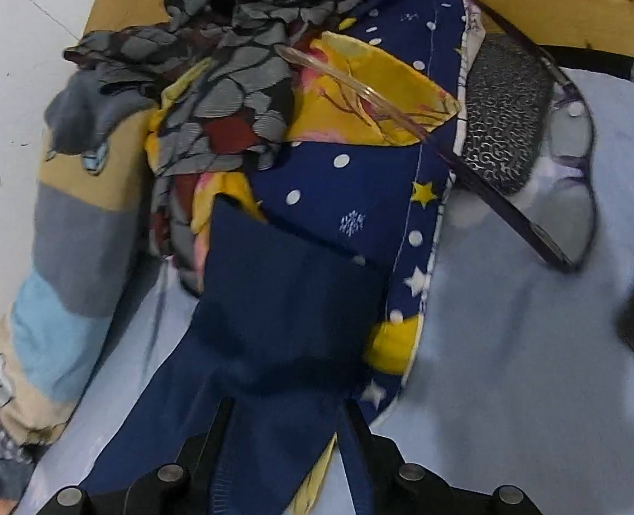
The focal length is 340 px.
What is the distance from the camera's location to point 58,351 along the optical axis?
31.2cm

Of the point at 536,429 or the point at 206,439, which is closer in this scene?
the point at 206,439

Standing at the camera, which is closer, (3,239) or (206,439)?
(206,439)

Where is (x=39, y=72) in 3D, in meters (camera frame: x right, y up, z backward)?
(-0.740, 0.579, -0.629)

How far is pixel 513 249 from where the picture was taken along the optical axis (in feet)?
0.512

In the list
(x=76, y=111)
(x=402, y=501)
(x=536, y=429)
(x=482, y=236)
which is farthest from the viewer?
(x=76, y=111)

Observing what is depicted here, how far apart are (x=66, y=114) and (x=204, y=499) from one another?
0.346 m

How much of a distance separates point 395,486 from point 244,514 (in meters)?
0.136

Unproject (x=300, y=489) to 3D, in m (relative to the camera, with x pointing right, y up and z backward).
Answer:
(-0.006, -0.122, -0.152)

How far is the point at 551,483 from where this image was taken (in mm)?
87

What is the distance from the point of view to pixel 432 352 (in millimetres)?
157

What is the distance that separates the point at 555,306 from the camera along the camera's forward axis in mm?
128

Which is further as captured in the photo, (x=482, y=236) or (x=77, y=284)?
(x=77, y=284)

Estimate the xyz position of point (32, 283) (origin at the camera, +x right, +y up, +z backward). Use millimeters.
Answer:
(-317, -15, -288)

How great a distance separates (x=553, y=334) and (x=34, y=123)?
3.646 ft

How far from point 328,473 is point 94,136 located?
337 mm

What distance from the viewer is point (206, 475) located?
2.71 inches

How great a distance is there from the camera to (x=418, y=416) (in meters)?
0.142

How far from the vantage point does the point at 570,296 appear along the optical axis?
12.6 cm

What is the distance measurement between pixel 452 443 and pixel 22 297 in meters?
0.440

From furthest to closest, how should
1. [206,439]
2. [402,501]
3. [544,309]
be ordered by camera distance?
[544,309], [206,439], [402,501]

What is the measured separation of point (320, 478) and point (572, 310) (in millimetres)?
149

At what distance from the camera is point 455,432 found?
0.127 meters
